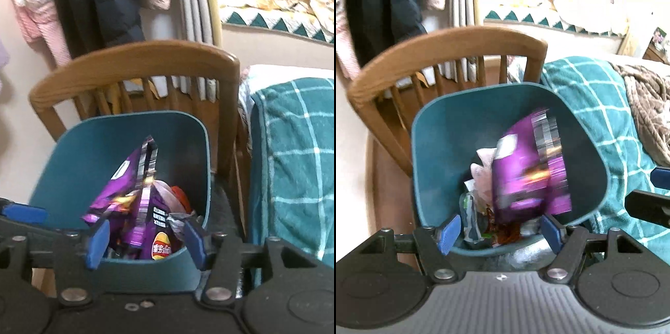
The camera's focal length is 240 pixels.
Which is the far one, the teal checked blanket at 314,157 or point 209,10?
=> It's point 209,10.
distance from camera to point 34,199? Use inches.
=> I'd estimate 11.0 in.
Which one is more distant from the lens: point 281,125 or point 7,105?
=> Point 7,105 sits farther back.
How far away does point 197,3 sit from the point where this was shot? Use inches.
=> Estimated at 39.3 in.
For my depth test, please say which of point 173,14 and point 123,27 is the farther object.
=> Point 173,14 is deeper.
